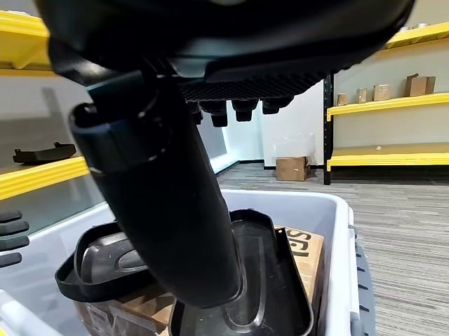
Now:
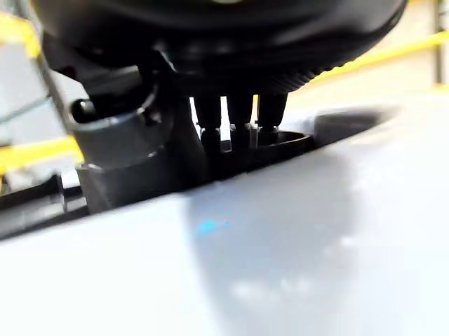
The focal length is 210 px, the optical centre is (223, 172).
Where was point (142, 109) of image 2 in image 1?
moved
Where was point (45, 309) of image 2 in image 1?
out of view
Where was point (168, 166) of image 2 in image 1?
moved
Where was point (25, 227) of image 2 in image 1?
out of view
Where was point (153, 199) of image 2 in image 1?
out of view
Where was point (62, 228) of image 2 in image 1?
out of view
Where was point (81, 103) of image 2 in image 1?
on the gripper
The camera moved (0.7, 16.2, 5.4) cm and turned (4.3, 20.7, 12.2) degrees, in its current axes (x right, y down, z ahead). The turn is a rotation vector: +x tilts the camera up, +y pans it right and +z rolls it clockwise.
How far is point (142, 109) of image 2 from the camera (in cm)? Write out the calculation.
Same point in image 1: it moved, so can't triangulate
Estimated depth: about 5.4 cm
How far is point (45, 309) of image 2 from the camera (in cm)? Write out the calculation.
Same point in image 1: out of view, so can't triangulate
Estimated depth: about 3.3 cm
